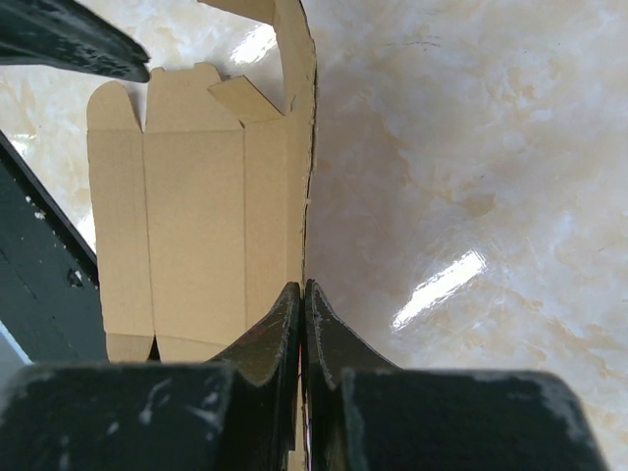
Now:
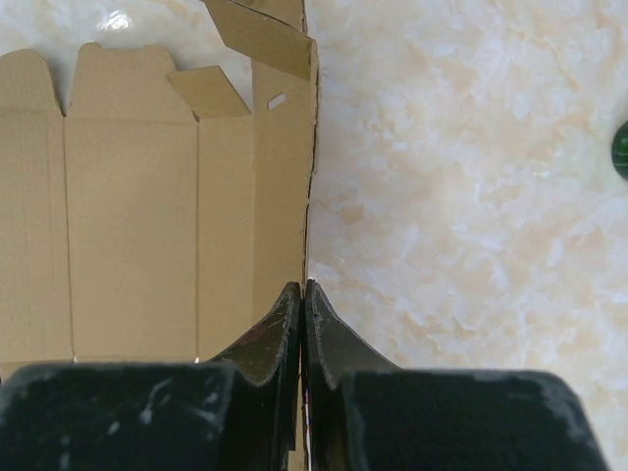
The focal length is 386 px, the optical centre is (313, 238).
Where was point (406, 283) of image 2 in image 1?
[557, 284]
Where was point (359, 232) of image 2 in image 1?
[490, 224]
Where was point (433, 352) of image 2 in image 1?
[599, 371]
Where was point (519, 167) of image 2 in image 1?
out of view
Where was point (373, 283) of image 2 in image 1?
[510, 284]
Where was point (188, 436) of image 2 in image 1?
on the gripper
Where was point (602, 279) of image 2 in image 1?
out of view
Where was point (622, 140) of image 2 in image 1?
out of view
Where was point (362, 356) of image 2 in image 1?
on the gripper
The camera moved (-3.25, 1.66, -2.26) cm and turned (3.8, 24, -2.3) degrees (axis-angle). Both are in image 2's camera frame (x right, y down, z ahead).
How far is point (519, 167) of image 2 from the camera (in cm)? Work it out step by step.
Match in image 1: out of view, so can't triangulate
Depth ~ 32.1 cm
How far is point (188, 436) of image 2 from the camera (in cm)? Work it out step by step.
Match in image 1: it moves with the camera, so can't triangulate
Depth ~ 3.0 cm
